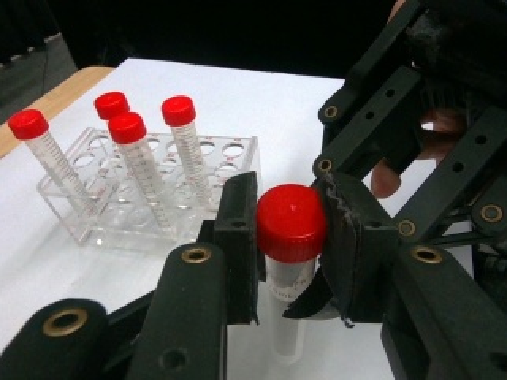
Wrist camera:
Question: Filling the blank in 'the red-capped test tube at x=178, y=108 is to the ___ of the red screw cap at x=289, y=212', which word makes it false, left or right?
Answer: Right.

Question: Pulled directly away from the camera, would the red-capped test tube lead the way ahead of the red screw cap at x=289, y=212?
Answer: Yes.

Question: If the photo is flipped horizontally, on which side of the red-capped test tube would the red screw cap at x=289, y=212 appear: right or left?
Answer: Left.

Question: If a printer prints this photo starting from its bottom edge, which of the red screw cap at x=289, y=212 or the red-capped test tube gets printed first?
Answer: The red screw cap.

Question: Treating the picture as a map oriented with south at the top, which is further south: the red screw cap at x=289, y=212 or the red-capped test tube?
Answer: The red-capped test tube.

